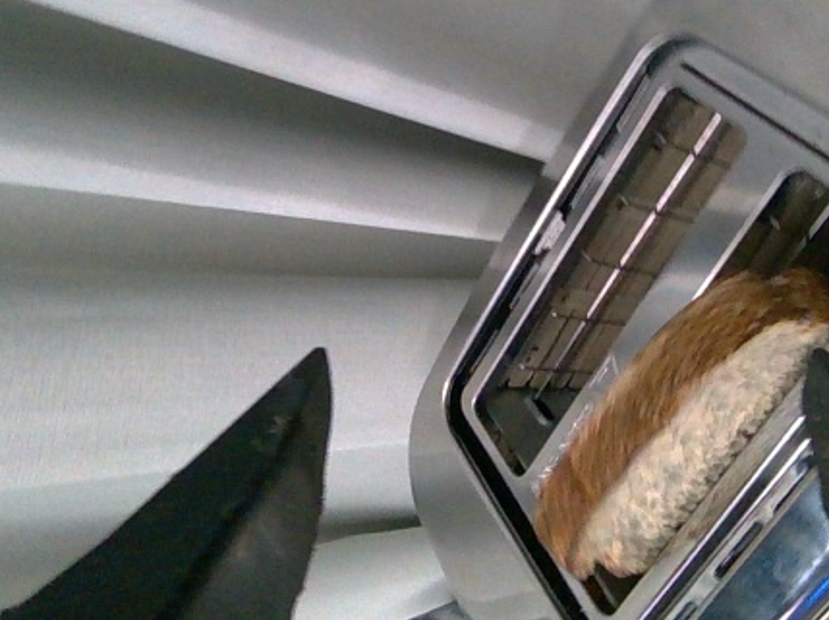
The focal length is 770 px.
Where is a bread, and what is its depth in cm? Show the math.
Location: (685, 408)
Edge pixels: (627, 369), (734, 454)
Size in pixels = √((734 - 627)² + (454 - 369)²) = 137 px
True size ≈ 3.7 cm
Depth = focal length · true size / size in pixels = 770 · 3.7 / 137 = 20.8 cm
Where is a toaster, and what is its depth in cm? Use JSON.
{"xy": [826, 109], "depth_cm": 20.3}
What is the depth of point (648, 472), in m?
0.218
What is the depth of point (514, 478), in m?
0.265
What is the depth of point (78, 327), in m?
0.283
